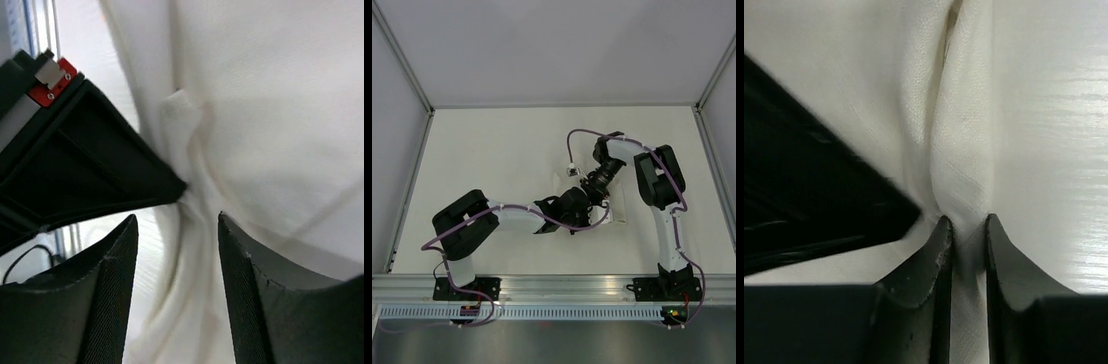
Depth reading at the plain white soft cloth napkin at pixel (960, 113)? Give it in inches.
5.8 inches.
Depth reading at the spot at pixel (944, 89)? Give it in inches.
5.8 inches.
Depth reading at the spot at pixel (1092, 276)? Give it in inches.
5.6 inches.
